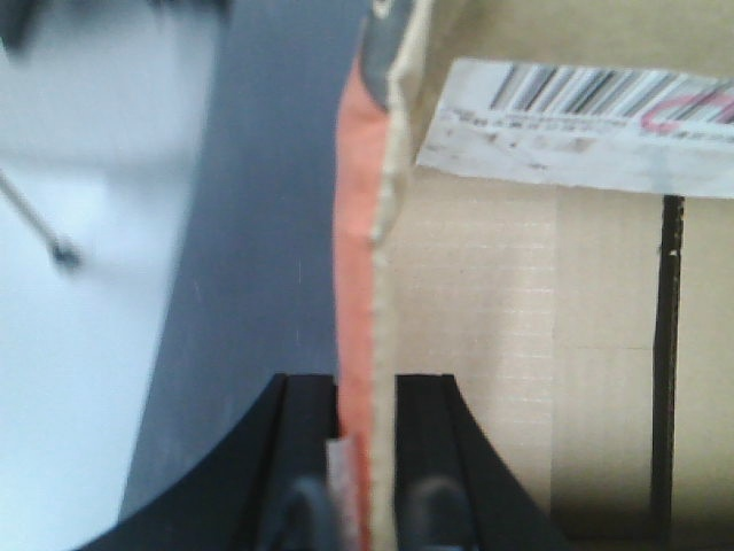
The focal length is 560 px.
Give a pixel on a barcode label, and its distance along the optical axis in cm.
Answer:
(585, 127), 16.7 cm

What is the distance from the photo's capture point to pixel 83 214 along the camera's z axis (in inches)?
41.67

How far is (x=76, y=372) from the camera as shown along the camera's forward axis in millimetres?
1015

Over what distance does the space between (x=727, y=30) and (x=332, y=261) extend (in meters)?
0.285

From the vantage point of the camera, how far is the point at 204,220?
41.2 centimetres

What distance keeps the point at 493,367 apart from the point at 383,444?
183 mm

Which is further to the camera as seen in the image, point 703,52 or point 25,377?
point 25,377

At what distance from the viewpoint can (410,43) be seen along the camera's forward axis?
77 millimetres

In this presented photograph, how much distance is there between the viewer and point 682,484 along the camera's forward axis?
0.251m

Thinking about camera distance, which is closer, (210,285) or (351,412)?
(351,412)

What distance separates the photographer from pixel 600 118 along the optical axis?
0.526 feet

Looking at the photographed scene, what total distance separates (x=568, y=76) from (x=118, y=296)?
1025mm

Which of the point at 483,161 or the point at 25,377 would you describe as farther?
the point at 25,377

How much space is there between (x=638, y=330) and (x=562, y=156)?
0.111m

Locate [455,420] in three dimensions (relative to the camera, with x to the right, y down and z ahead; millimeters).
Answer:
(16, 27, 89)

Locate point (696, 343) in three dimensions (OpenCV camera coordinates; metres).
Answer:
(0.153, 0.041, 0.253)

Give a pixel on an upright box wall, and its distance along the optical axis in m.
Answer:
[379,288], 0.079 m

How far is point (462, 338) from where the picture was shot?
0.247 m

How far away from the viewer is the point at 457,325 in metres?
0.247
